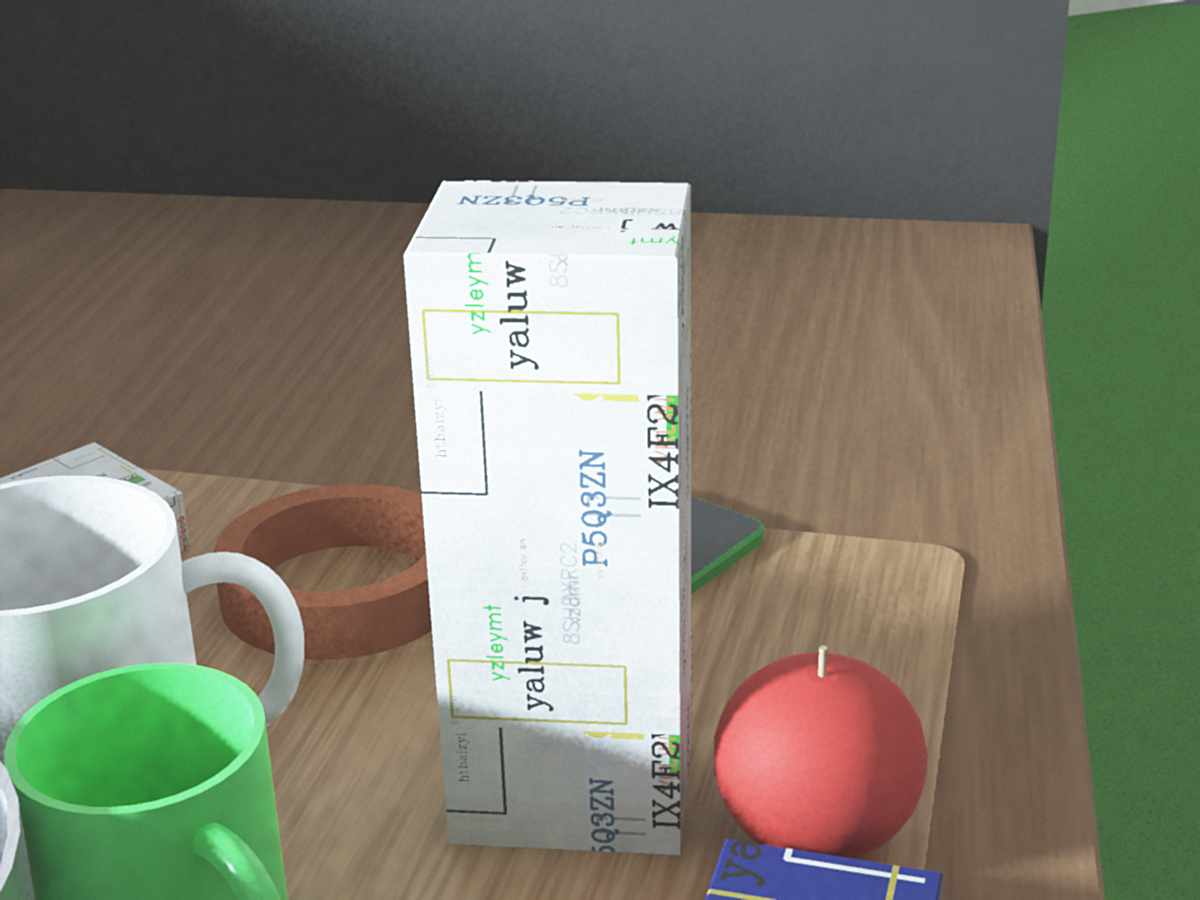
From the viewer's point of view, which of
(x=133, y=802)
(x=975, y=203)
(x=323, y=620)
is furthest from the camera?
(x=975, y=203)

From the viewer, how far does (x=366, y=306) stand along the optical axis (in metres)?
1.05

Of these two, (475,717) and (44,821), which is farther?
(475,717)

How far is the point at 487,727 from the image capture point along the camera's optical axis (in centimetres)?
60.5

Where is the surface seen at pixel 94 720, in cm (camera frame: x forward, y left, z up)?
(57.4, 15.4, -8.2)

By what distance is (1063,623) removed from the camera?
0.75 meters

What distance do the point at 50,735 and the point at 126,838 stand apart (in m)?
0.06

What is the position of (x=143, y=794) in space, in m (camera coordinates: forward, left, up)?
(0.593, 0.143, -0.108)

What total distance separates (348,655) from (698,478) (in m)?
0.20

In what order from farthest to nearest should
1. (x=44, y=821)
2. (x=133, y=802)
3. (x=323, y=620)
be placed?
(x=323, y=620), (x=133, y=802), (x=44, y=821)

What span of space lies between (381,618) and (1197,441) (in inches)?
84.12

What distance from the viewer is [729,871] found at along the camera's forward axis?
571 mm

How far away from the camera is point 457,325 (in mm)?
541

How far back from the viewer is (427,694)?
2.322 ft

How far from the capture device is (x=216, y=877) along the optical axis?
533 mm

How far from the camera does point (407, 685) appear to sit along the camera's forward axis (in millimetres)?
713

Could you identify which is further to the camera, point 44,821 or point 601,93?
point 601,93

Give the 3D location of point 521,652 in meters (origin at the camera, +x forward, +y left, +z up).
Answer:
(0.590, 0.025, -0.063)

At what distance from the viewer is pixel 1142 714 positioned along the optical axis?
6.809 ft

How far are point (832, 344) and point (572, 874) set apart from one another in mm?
443

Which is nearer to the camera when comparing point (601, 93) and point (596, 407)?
point (596, 407)

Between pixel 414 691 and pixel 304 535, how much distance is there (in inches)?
4.68

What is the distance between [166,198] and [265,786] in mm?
744
